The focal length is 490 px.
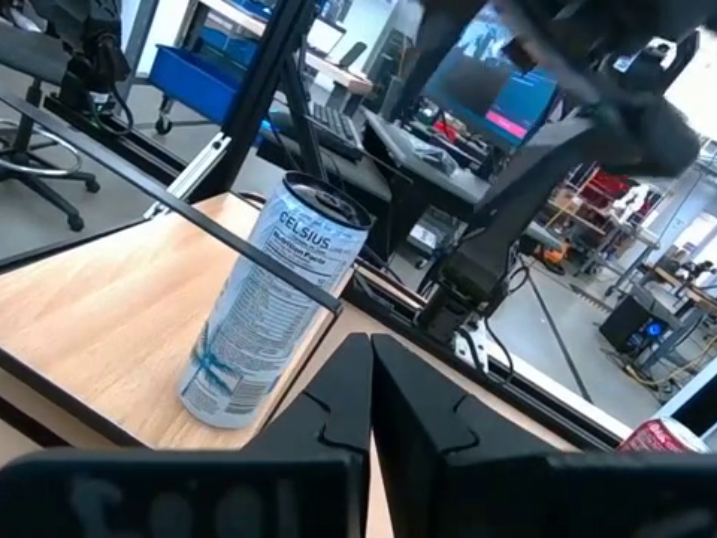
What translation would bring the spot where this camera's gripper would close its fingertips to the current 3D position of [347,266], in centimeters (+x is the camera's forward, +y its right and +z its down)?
(14.7, -0.9, -2.1)

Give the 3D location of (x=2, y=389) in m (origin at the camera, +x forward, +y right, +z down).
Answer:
(0.280, -0.218, 0.074)

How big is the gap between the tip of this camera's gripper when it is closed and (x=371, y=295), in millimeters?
553

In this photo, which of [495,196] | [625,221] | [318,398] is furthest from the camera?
[625,221]

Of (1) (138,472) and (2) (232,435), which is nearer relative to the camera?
(1) (138,472)

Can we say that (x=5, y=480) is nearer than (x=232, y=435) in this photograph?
Yes

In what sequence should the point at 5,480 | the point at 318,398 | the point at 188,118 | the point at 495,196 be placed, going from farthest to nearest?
1. the point at 188,118
2. the point at 495,196
3. the point at 318,398
4. the point at 5,480

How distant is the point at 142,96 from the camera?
321.3 centimetres

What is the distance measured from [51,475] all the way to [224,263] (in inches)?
17.78

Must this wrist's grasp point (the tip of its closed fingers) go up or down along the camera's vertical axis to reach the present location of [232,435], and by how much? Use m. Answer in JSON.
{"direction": "down", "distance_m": 0.081}

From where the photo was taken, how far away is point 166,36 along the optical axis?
114.55 inches

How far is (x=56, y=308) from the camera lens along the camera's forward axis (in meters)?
0.298

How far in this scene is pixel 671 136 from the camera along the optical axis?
258 millimetres

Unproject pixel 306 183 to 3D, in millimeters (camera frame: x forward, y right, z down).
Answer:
(264, -28, -47)

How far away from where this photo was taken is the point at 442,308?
25.76 inches

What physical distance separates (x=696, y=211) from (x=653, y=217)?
31.0 cm

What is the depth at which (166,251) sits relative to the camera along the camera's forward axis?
1.414ft

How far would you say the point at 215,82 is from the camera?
8.633 feet

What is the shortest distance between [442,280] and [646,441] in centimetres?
27.7

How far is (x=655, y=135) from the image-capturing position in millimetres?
256

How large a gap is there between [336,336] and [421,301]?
21.4 centimetres

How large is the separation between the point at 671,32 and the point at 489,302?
44.5 centimetres

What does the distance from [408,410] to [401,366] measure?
0.047ft

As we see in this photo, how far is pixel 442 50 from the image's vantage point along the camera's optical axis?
24.7 cm

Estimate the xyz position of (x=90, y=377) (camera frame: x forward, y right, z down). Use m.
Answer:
(0.271, -0.156, 0.063)

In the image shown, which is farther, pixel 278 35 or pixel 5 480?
pixel 278 35

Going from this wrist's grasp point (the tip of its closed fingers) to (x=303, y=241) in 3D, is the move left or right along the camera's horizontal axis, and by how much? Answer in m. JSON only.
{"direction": "left", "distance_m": 0.030}
